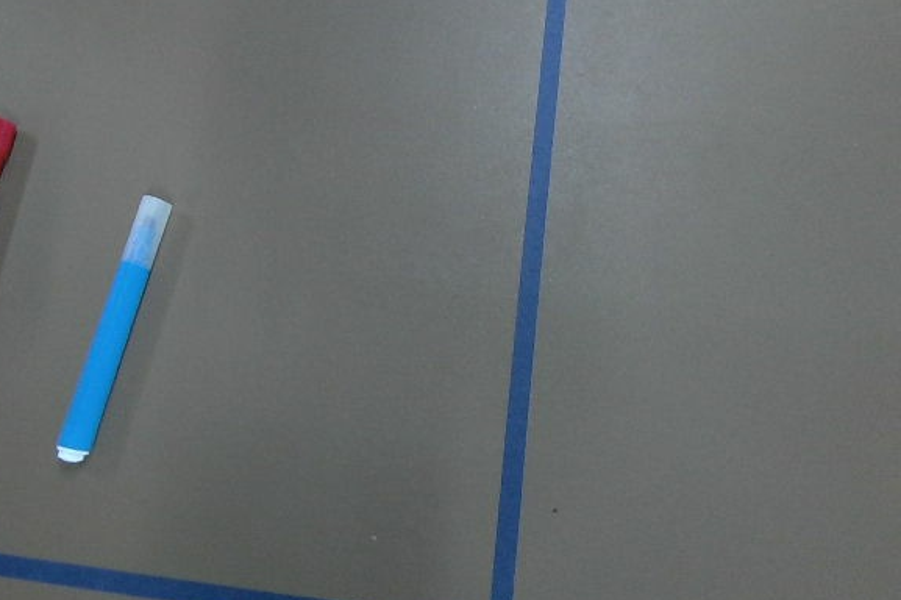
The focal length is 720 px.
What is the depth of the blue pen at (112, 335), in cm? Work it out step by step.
Actual size ≈ 13.4 cm
Edges: (69, 462), (160, 199)
Size in pixels = √((160 - 69)² + (462 - 199)²) = 278 px
Depth = focal length × actual size / size in pixels = 720 × 13.4 / 278 = 34.7 cm
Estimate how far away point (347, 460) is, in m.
0.344
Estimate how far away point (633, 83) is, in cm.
38.3
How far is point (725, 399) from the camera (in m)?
0.344
